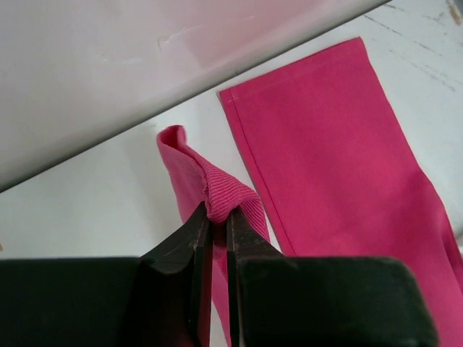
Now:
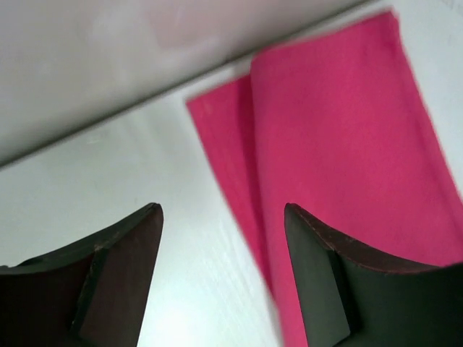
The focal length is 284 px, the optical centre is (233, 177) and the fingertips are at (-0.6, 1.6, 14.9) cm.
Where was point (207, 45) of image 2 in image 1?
[227, 61]
